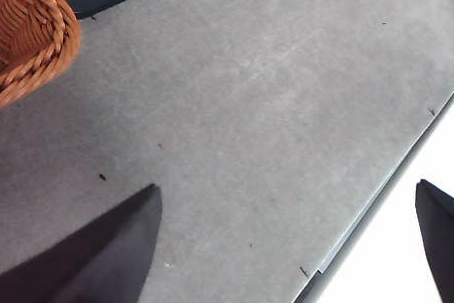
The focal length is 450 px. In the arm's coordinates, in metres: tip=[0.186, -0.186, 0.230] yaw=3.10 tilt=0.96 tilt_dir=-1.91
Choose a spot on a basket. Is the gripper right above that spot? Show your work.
Basket: at (21, 30)
Where the gripper would land: (162, 291)
Gap right in the picture ≈ -0.114 m
Gap up in the picture ≈ 0.136 m
Picture right, in the arm's axes = (cos(yaw), sin(yaw)) = (cos(3.10), sin(3.10)) = (-0.999, 0.042)
Picture up, in the arm's axes = (-sin(yaw), cos(yaw)) = (-0.042, -0.999)
Move = gap right · picture right + gap up · picture up = -0.114 · (-0.999, 0.042) + 0.136 · (-0.042, -0.999) = (0.108, -0.141) m
New position = tip + move = (0.186, -0.186) + (0.108, -0.141) = (0.294, -0.327) m
Distance to move = √(0.108² + (-0.141)²) = 0.178 m
Lined up (within 0.02 m)? 0.178 ≥ 0.02, so no
